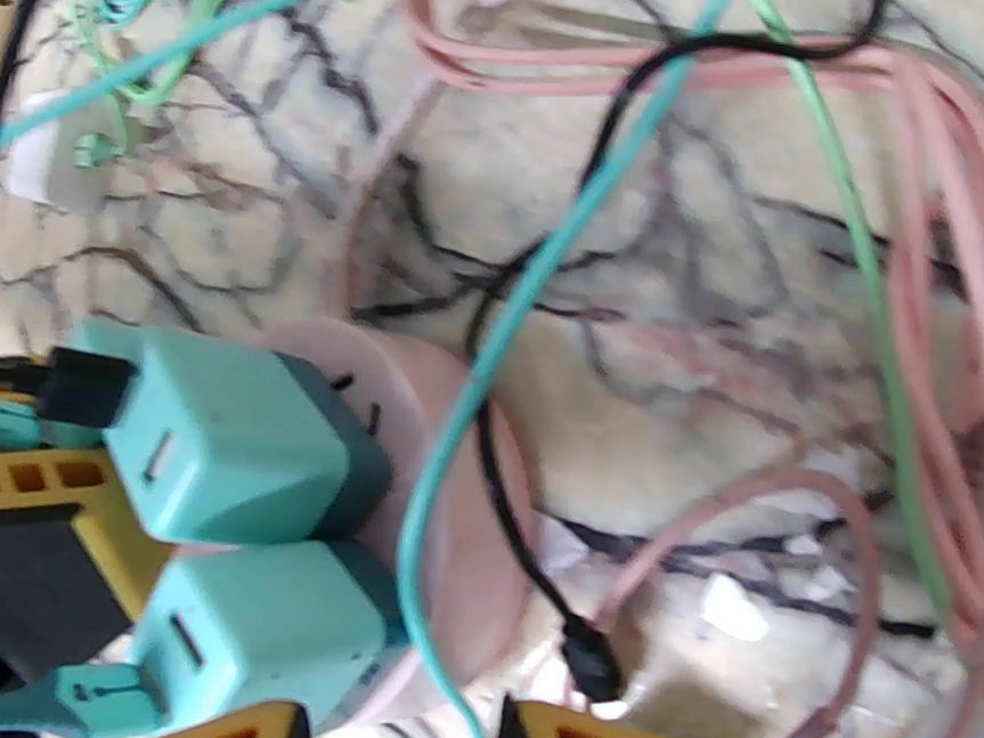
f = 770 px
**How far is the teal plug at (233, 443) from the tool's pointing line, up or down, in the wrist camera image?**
0.4cm up

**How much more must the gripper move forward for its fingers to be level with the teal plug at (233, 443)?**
4.3cm

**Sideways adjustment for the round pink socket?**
1.1cm to the right

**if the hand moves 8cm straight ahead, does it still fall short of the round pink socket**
no

